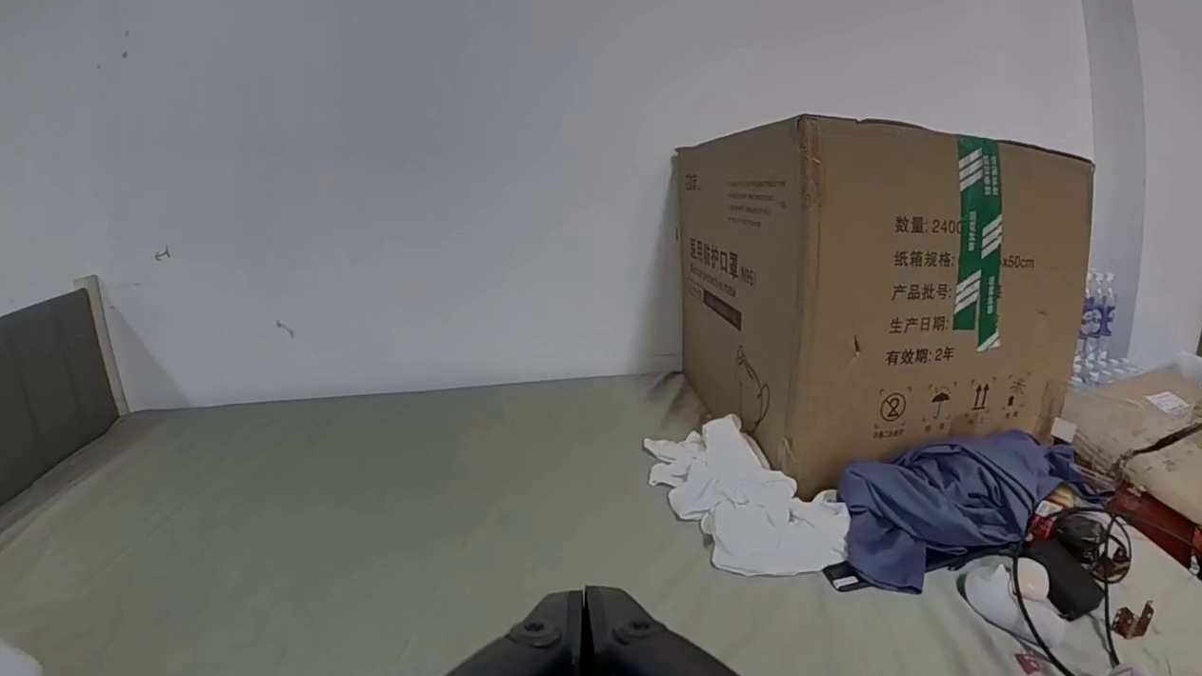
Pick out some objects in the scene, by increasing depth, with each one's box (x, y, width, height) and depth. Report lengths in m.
white vr controller: [958, 558, 109, 89]; 0.392 m
dark blue cloth: [839, 430, 243, 162]; 0.544 m
large brown cardboard box: [677, 115, 416, 382]; 0.587 m
white cloth: [644, 415, 204, 161]; 0.608 m

